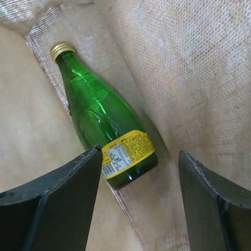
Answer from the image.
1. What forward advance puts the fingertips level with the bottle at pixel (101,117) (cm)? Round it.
~8 centimetres.
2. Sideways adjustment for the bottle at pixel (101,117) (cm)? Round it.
Left 4 centimetres.
